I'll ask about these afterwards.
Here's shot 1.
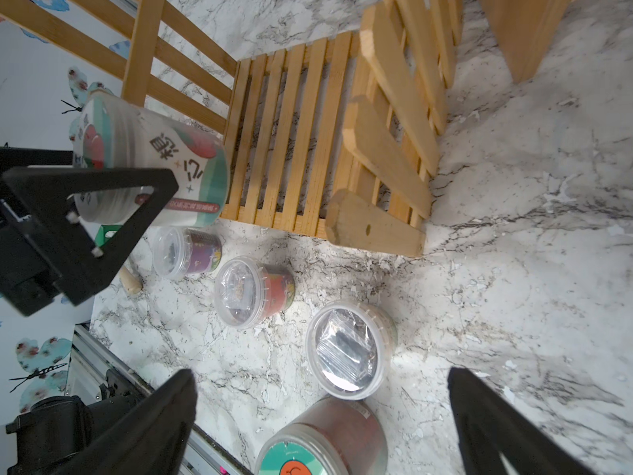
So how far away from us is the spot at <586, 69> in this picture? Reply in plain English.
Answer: I'd estimate 0.198m.
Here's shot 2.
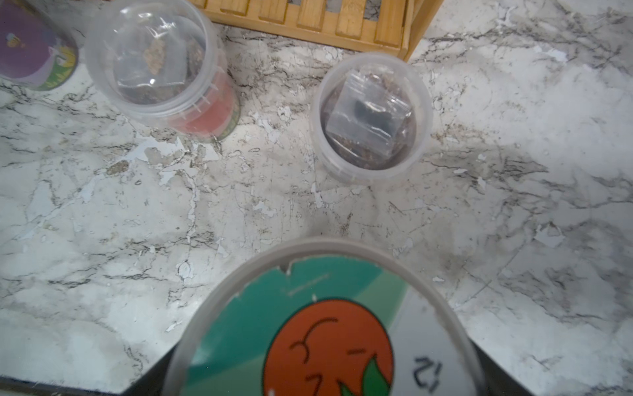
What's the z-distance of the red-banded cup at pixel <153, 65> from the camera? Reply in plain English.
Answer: Estimated at 0.124m.
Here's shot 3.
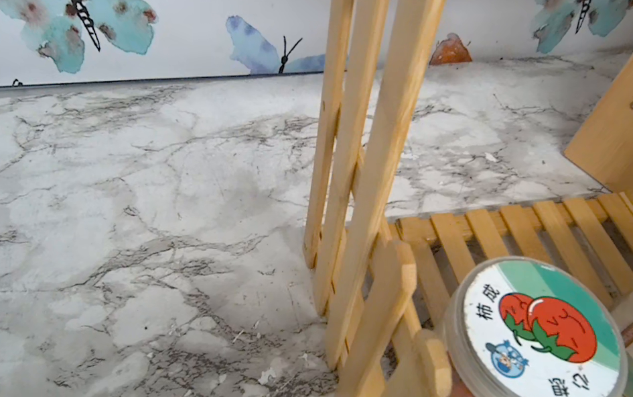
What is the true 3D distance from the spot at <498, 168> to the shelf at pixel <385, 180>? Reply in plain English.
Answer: Straight line: 0.305m.
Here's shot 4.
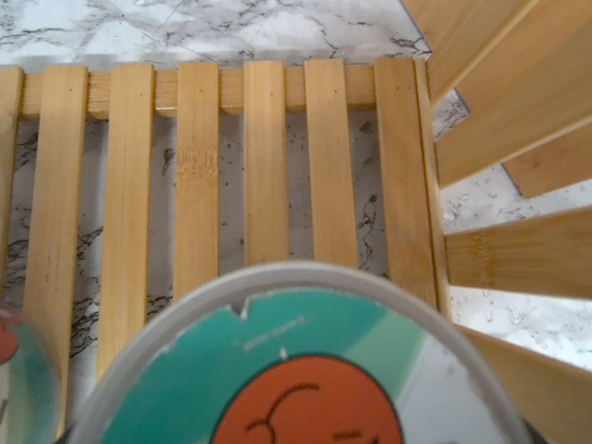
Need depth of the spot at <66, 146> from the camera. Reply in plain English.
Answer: About 0.152m.
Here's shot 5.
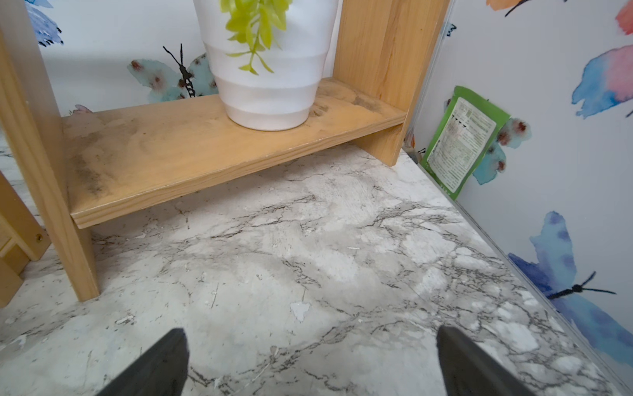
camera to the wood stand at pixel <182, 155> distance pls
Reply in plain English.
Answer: 0.214m or so.
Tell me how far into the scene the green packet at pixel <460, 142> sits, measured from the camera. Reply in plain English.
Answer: Close to 0.398m.
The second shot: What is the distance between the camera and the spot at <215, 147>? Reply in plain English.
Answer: That's 0.182m.
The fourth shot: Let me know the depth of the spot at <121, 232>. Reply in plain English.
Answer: Its depth is about 0.147m.
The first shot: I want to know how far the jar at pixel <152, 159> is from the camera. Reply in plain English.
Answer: 0.179m or so.
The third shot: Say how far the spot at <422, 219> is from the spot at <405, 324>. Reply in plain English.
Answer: It's about 0.212m.
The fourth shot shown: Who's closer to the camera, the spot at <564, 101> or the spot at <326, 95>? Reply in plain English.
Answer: The spot at <564, 101> is closer.
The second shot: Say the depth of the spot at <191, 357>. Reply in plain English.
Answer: I'd say 0.055m.
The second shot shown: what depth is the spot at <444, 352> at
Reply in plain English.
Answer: 0.059m or so.
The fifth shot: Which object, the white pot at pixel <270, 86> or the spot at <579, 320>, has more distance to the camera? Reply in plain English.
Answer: The spot at <579, 320> is the farther one.
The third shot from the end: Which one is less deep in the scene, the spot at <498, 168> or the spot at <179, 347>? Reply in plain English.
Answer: The spot at <179, 347>, I think.
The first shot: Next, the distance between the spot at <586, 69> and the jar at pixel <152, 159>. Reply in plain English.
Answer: That's roughly 0.321m.
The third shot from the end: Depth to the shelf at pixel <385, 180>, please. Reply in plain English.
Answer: It's 0.175m away.
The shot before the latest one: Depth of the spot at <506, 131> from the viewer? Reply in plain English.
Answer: I'd say 0.113m.
